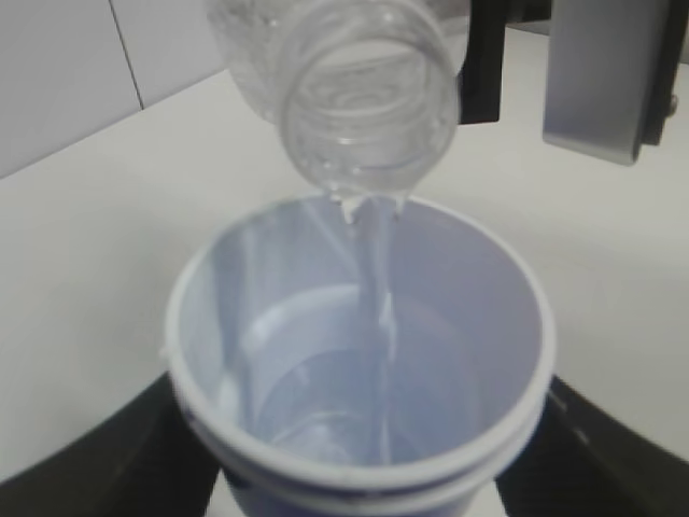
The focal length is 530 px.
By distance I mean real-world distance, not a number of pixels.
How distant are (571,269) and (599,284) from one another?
1.9 cm

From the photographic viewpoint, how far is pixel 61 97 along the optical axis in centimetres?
44.4

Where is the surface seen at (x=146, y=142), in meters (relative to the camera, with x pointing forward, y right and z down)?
(0.466, -0.173, -0.086)

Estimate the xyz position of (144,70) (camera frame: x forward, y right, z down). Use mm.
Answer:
(500, -187, -159)

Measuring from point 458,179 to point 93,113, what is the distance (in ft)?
1.061

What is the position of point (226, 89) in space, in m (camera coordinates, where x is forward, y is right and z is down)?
(0.541, -0.120, -0.154)

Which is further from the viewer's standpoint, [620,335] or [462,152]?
[462,152]

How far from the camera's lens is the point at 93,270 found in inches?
13.65

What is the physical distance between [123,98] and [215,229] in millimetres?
202

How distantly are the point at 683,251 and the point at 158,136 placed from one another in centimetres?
42.0

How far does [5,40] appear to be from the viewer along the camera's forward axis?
39.3 centimetres

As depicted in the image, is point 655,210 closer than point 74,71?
Yes

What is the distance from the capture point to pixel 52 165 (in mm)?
439

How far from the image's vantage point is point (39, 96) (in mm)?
428

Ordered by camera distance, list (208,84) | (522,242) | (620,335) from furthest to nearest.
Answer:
(208,84) → (522,242) → (620,335)

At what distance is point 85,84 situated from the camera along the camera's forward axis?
1.499 ft

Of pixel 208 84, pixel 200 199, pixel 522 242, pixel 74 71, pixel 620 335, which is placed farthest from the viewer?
pixel 208 84

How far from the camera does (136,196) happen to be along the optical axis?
0.407 m

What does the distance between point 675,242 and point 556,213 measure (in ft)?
0.256

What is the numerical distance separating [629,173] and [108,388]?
0.400m

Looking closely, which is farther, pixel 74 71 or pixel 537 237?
pixel 74 71

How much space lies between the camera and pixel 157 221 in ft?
1.262

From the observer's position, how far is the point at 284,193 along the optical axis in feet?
1.340
